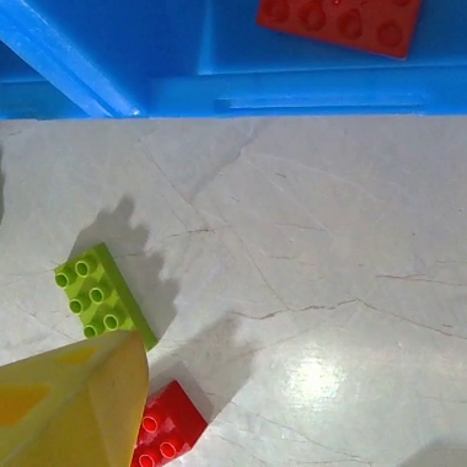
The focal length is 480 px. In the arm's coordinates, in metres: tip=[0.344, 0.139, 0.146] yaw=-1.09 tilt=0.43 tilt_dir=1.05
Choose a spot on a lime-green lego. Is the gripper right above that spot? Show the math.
Lime-green lego: at (95, 288)
Spot straight below the gripper: (380, 219)
Offset right in the picture ≈ -0.147 m
Offset up in the picture ≈ -0.040 m
Picture right, in the arm's axes = (cos(yaw), sin(yaw)) = (cos(-1.09), sin(-1.09)) = (0.462, -0.887)
Picture up, in the arm's axes = (-sin(yaw), cos(yaw)) = (0.887, 0.462)
Move = offset right * picture right + offset up * picture up = -0.147 * (0.462, -0.887) + (-0.040) * (0.887, 0.462) = (-0.103, 0.112) m
Target = tip + move = (0.344, 0.139) + (-0.103, 0.112) = (0.241, 0.251) m
Distance to move = sqrt((-0.103)^2 + 0.112^2) = 0.152 m
Lined up (within 0.02 m)? 0.152 >= 0.02, so no
